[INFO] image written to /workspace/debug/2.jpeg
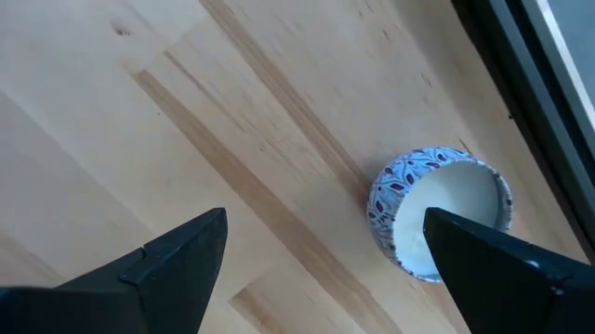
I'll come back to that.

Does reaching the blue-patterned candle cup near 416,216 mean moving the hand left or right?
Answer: Right
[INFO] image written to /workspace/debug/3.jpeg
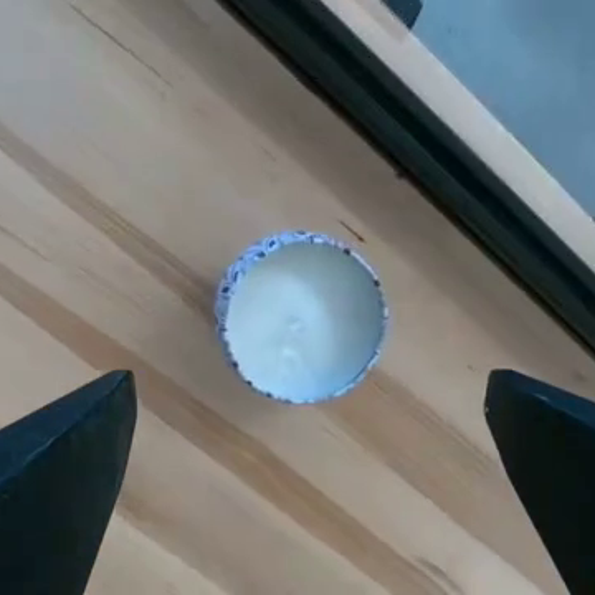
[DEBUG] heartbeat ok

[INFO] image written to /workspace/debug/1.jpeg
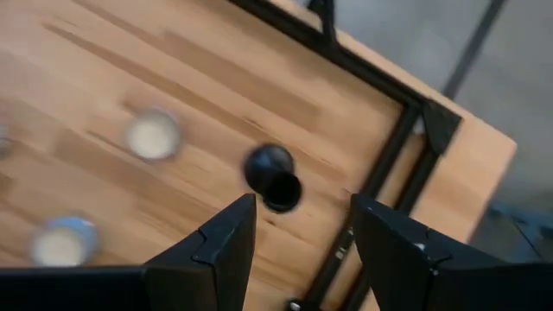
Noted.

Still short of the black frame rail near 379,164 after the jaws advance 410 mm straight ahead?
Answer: No
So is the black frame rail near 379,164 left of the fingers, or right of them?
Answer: Right
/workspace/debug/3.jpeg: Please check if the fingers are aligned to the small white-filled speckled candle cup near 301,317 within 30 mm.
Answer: Yes
